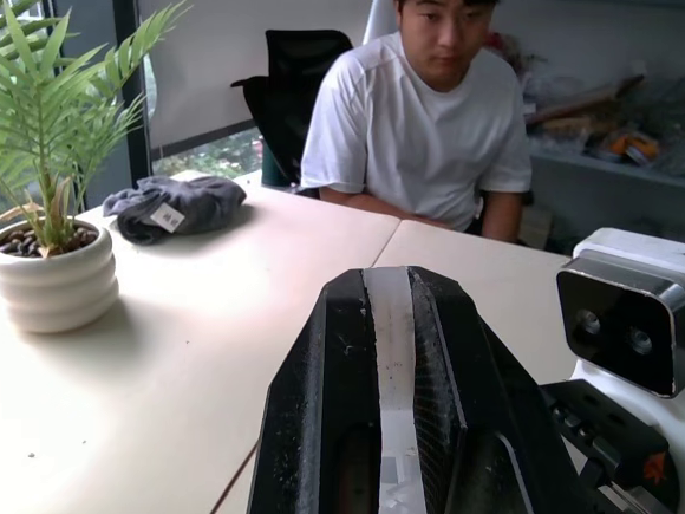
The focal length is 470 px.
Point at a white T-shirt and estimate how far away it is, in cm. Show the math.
Position in the image: (390, 138)
Edge pixels: (316, 103), (528, 153)
Apparent size = sqrt((528 - 316)^2 + (153 - 103)^2) = 218 px
Real size: about 46.1 cm
Depth = focal length * real size / apparent size = 470 * 46.1 / 218 = 99.4 cm
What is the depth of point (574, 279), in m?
0.158
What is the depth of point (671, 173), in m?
1.308
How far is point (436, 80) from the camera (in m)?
0.861
